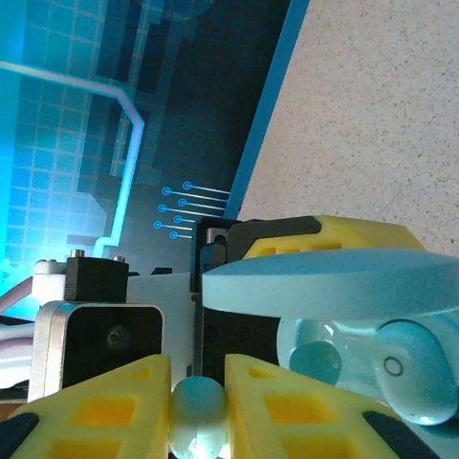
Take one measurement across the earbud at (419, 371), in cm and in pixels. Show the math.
Physical size ≈ 1.6 cm
Opposite edges: (381, 388), (446, 360)
Size in pixels = √((446 − 381)² + (388 − 360)²) = 71 px
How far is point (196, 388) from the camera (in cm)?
8.3
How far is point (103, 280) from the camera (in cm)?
13.9
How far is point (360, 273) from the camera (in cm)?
6.4
